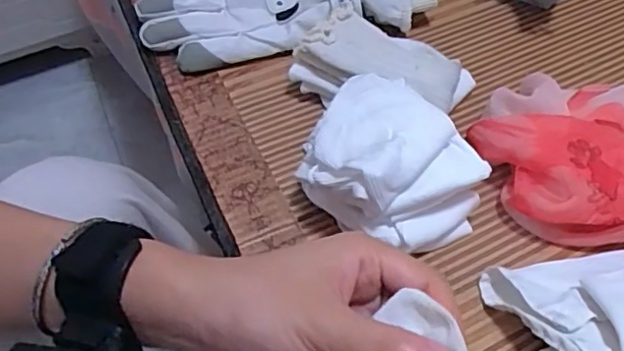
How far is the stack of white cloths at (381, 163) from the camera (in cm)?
39.3
